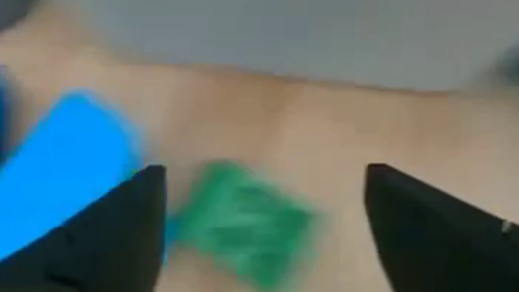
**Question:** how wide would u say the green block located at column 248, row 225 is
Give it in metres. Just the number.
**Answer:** 0.032

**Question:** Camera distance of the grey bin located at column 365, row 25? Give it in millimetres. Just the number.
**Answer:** 152

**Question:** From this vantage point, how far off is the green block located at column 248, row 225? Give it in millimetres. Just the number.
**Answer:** 165

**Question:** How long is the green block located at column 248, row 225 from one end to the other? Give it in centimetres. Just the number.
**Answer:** 4.5

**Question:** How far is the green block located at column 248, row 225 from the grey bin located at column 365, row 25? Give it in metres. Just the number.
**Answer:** 0.078

